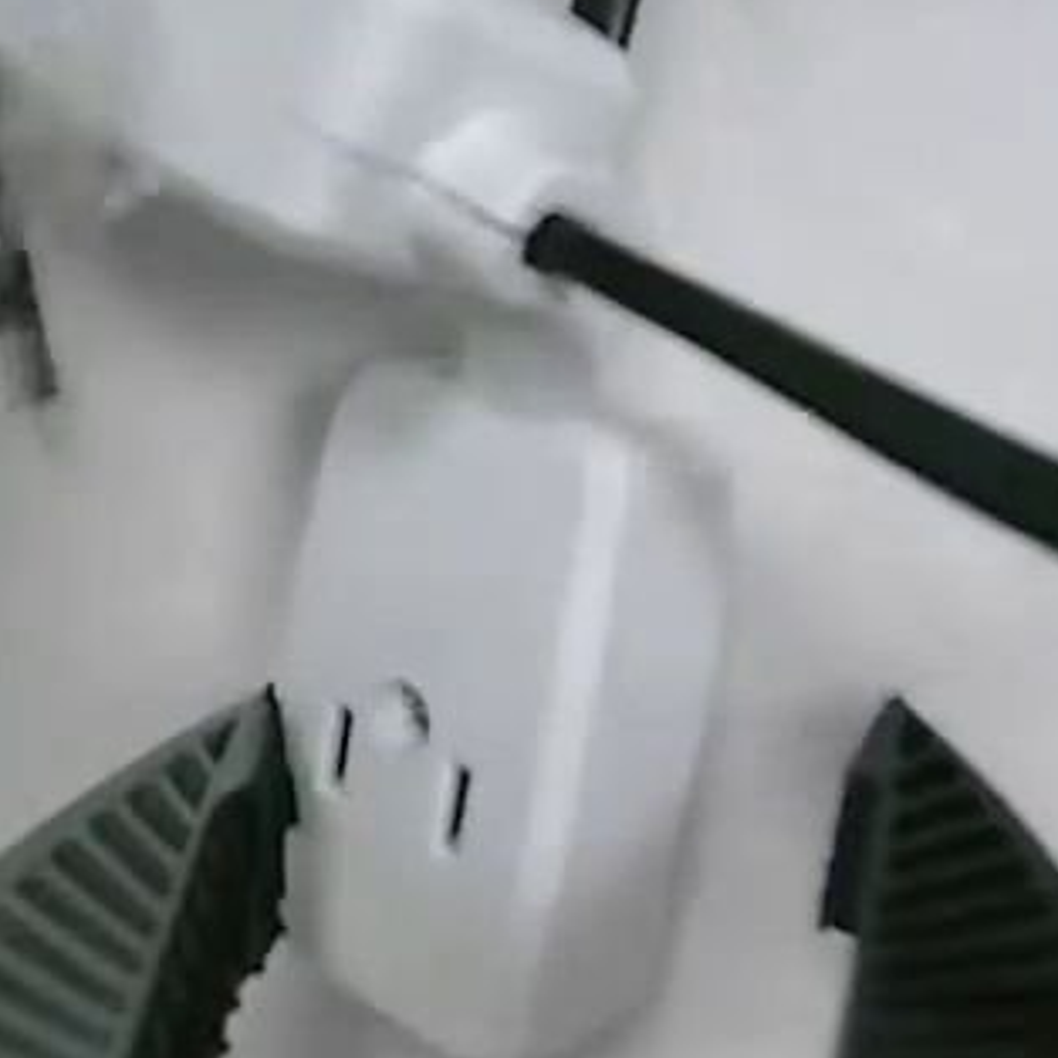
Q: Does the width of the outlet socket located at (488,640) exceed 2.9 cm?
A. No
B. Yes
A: B
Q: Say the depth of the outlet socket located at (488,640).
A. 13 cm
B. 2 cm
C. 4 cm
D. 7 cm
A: A
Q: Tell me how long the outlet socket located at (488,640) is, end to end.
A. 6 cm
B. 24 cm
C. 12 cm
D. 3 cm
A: A
